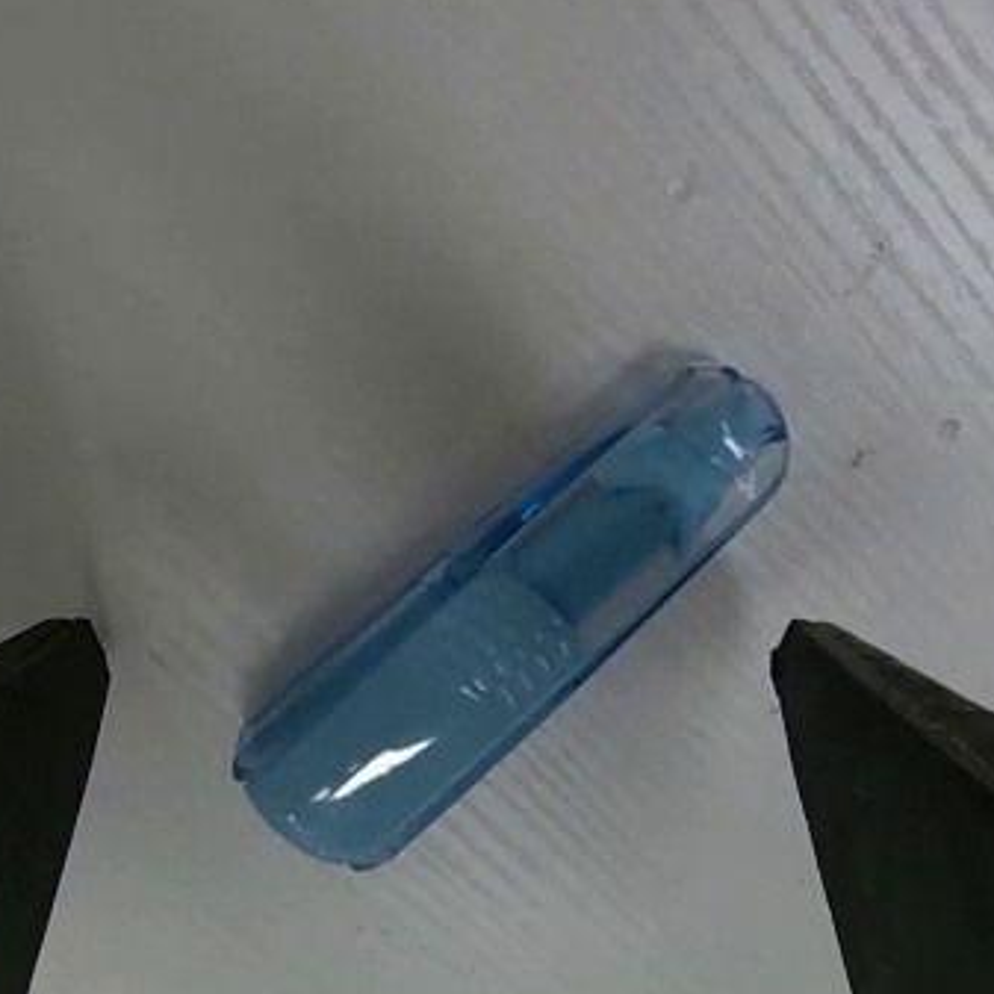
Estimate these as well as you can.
How far should the jaws open to grab the light blue marker?
2.3 cm.
What's the real length of the light blue marker, longest dimension?
8.4 cm.
Quick one: depth of the light blue marker?
14.4 cm.
